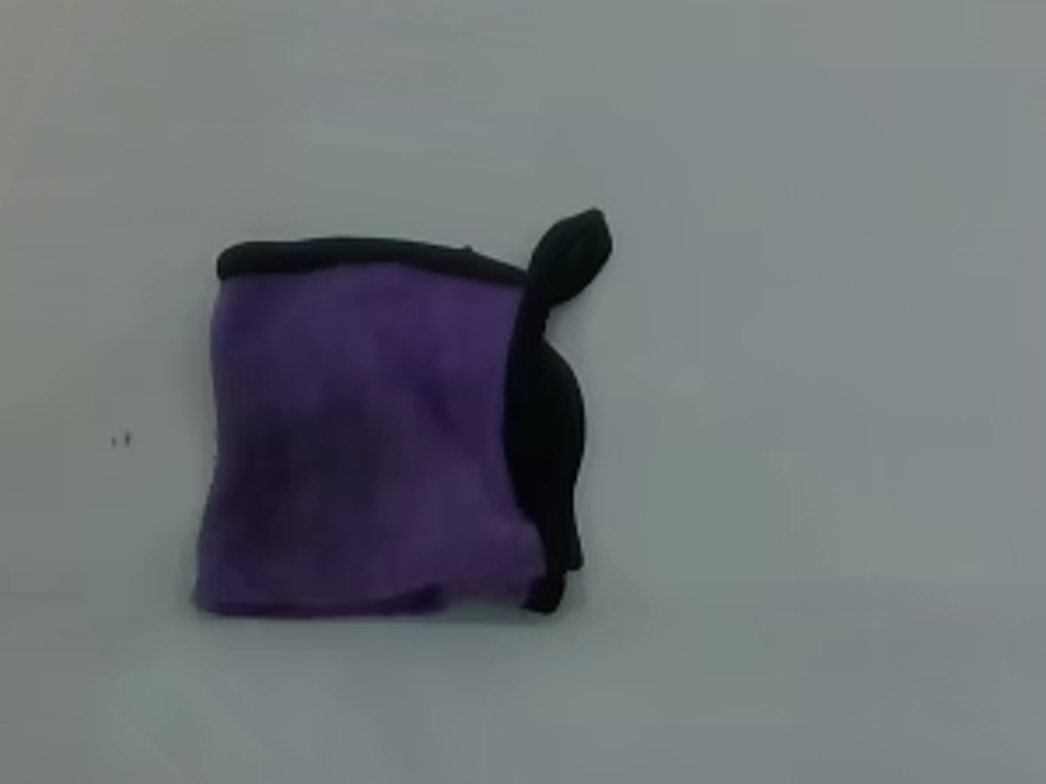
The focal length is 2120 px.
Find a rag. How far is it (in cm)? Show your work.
Position in the image: (379, 442)
Opposite edges: (216, 401), (586, 424)
Apparent span = sqrt((586 - 216)^2 + (424 - 401)^2) = 371 px
True span: about 10.4 cm
Distance from the camera = focal length * true span / apparent span = 2120 * 10.4 / 371 = 59.4 cm
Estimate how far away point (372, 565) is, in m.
0.562
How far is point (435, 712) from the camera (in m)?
0.551
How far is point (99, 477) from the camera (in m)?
0.592
